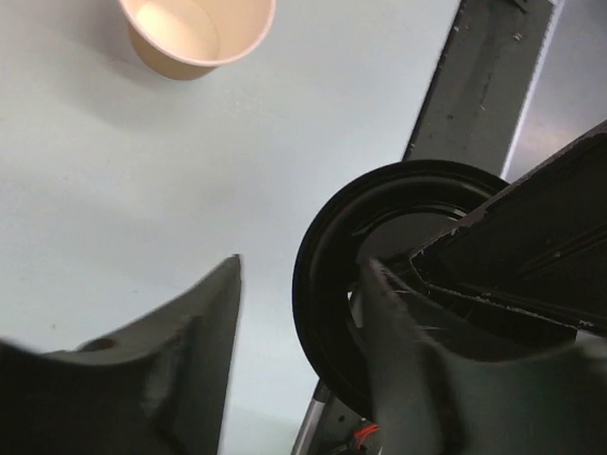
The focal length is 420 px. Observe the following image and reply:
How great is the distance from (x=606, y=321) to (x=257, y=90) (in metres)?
0.288

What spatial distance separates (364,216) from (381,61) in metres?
0.282

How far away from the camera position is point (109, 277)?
0.297 metres

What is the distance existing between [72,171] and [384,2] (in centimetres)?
30.6

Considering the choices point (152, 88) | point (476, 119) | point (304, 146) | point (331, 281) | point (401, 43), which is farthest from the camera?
point (476, 119)

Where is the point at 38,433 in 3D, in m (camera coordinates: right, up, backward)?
(-0.027, -0.021, -0.043)

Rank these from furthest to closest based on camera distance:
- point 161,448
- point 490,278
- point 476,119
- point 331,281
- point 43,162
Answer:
1. point 476,119
2. point 43,162
3. point 331,281
4. point 490,278
5. point 161,448

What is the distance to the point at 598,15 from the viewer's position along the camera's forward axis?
1.678 feet

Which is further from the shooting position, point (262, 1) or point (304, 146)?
point (304, 146)

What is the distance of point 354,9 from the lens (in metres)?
0.369

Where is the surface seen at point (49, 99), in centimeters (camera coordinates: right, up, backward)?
(-17.0, 8.6, -27.5)

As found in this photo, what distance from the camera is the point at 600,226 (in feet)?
0.364

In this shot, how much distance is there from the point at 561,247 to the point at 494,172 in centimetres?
36.1

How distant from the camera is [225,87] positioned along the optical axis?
0.324 metres

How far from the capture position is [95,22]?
28.4cm

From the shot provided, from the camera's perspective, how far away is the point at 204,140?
12.58 inches

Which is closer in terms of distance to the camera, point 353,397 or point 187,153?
point 353,397

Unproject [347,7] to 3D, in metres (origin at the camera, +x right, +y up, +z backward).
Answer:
(0.039, 0.196, -0.366)

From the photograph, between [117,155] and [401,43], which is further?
[401,43]

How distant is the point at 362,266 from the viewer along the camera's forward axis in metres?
0.150

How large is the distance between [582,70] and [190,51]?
475 millimetres

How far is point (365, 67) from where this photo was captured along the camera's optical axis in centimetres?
37.7

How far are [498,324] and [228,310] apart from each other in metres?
0.087
